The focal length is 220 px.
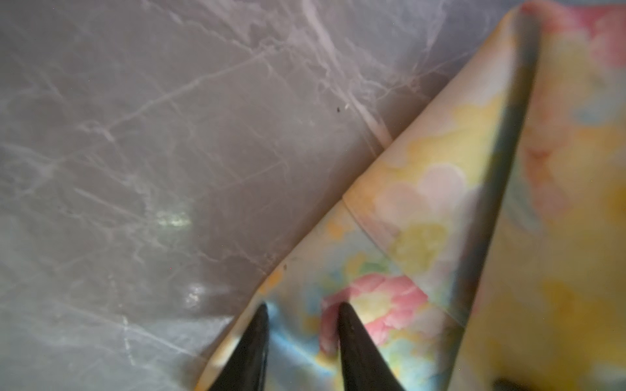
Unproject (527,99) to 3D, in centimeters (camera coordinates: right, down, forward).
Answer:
(6.9, -2.7, 6.8)

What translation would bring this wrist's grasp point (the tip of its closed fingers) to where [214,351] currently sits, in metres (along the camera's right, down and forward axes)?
(-0.040, 0.016, 0.004)

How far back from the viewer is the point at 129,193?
75mm

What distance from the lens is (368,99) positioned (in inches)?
3.31

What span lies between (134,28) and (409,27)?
0.091 metres

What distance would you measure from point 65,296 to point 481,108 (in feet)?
0.507

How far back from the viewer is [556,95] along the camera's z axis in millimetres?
62

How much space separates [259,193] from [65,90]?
0.064m

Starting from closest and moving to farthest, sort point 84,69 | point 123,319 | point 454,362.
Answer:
point 84,69 → point 123,319 → point 454,362

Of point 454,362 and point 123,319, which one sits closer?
point 123,319

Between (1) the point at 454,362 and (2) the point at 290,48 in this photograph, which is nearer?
(2) the point at 290,48

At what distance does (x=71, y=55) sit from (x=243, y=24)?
5.0 cm

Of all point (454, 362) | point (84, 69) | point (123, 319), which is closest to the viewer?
point (84, 69)

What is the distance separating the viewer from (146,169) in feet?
0.244

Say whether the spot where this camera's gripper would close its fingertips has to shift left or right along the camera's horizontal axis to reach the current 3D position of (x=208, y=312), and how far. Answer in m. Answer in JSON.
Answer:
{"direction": "left", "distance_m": 0.040}

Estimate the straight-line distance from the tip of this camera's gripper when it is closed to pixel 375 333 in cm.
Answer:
3.2

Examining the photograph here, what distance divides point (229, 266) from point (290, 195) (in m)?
0.037

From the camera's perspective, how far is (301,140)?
0.083 m

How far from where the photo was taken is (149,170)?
75 mm

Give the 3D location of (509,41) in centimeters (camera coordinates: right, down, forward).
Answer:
(6.1, -4.2, 6.5)

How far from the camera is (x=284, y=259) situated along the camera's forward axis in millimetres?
93

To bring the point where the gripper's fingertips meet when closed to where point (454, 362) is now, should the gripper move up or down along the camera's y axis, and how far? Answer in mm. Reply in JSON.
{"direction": "down", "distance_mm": 27}

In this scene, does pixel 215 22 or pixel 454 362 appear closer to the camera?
pixel 215 22

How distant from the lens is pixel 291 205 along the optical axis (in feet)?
0.290

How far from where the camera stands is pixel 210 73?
0.233 feet

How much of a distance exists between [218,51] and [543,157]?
0.105 metres

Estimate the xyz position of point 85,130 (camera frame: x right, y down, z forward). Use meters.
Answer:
(-0.068, -0.018, 0.068)
